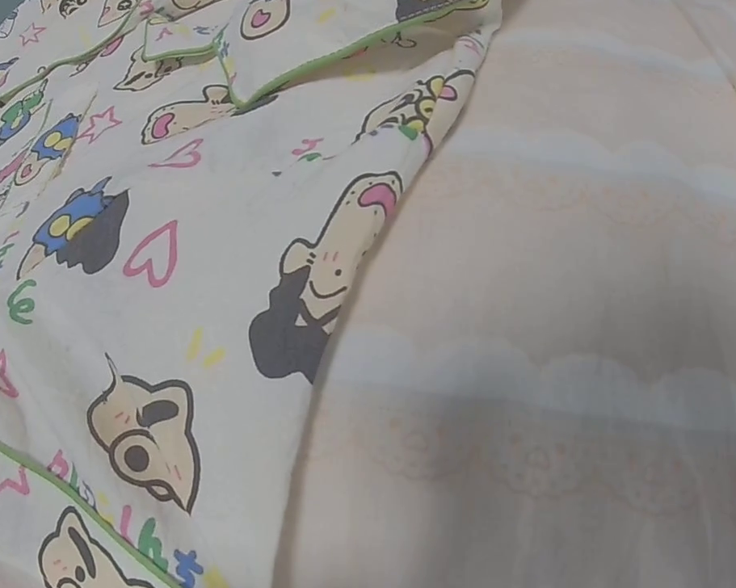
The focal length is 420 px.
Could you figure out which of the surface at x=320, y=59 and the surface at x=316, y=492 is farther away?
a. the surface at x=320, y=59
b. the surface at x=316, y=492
a
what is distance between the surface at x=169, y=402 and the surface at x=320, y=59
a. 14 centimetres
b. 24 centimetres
a
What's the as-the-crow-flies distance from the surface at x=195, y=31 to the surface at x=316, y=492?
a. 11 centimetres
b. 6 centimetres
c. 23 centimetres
c
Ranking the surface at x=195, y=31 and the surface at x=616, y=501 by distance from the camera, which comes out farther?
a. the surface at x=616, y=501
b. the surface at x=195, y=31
b
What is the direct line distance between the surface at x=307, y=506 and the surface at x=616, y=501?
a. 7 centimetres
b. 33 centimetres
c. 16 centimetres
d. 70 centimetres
a
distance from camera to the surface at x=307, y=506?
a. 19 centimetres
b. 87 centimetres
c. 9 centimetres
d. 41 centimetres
c
